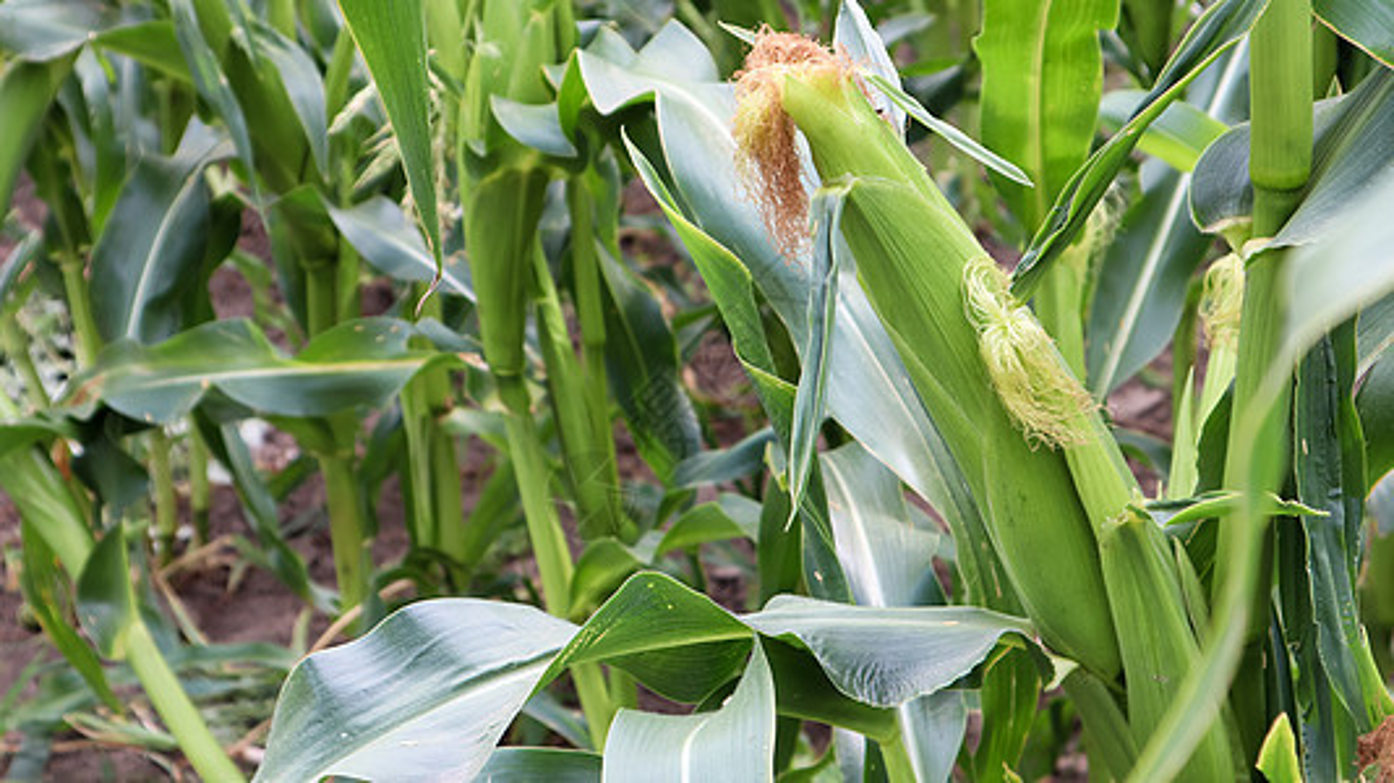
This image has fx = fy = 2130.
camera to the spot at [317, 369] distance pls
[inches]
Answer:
48.0 inches
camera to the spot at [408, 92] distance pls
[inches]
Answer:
28.6 inches
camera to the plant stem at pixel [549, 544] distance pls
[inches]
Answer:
48.1 inches
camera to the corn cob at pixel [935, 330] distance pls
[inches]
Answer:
29.4 inches
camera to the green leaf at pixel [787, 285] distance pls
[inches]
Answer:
33.9 inches
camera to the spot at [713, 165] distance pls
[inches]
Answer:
35.2 inches
